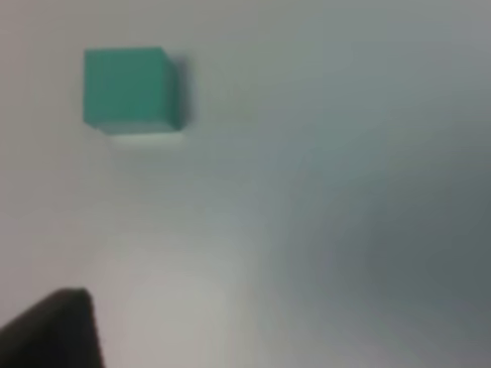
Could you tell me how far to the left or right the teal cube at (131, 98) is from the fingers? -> 10.2 cm to the left
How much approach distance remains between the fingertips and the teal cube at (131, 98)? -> 22.9 cm
